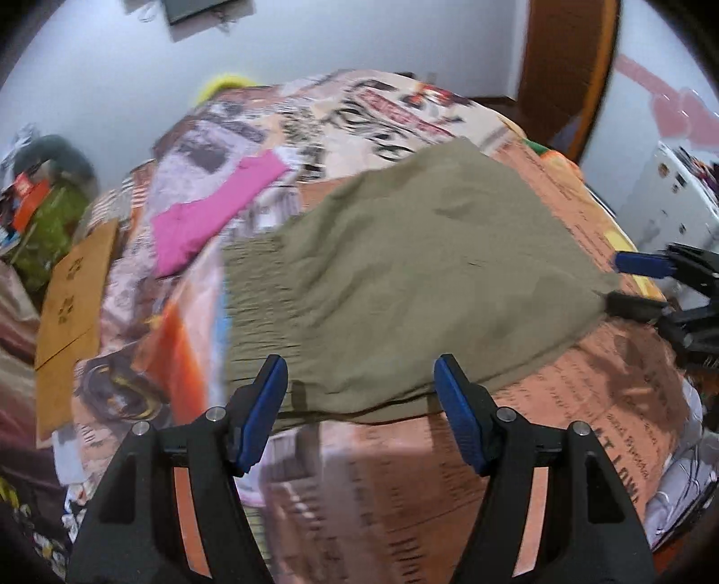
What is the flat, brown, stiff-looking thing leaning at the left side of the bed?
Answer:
A piece of cardboard
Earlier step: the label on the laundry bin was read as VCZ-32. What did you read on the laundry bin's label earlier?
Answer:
VCZ-32
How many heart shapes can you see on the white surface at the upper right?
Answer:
I can see two pink hearts there.
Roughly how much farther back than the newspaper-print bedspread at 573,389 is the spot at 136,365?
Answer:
approximately 8 cm
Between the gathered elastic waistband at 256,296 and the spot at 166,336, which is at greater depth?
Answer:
the spot at 166,336
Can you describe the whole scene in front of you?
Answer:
An olive-green garment with a gathered waistband lies on a bed covered in a newspaper-print bedspread, with a smaller pink cloth item nearby. Black gripper fingers with blue pads reach in from the bottom, and part of another gripper shows at the right edge. Around the bed are a piece of cardboard, assorted clutter and pale walls.
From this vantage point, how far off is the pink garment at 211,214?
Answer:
approximately 35 cm
